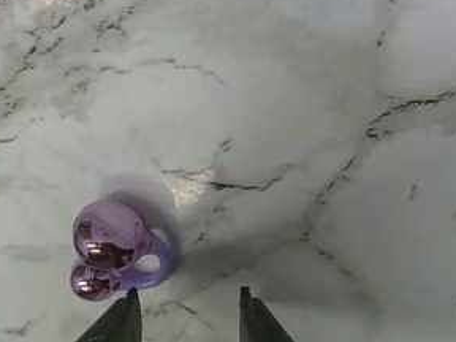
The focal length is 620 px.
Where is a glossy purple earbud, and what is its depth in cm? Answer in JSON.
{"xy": [113, 236], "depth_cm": 14.9}
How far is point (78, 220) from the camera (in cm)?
15.4
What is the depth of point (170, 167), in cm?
14.9
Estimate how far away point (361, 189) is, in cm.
13.6
